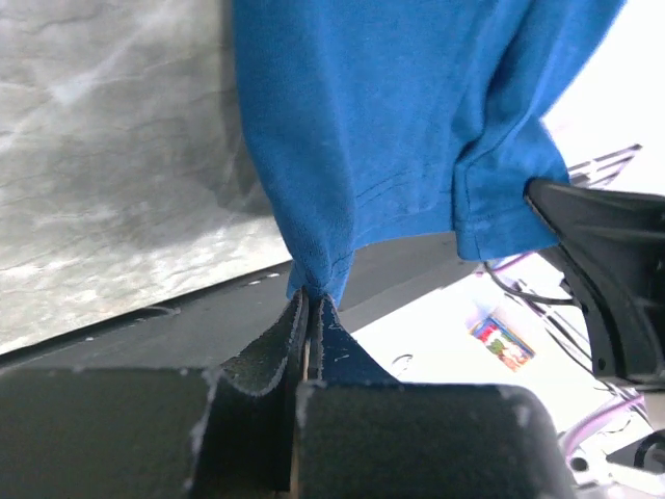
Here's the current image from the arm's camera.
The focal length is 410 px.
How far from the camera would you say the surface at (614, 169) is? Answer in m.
Approx. 0.593 meters.
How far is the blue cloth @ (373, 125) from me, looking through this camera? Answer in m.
Approx. 0.168 meters.
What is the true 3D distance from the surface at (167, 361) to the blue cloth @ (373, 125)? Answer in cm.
Approx. 14.7 centimeters.
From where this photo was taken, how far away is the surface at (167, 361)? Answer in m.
Approx. 0.198 meters.
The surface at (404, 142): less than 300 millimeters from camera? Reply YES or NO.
YES.
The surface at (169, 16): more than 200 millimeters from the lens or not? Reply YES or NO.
NO.
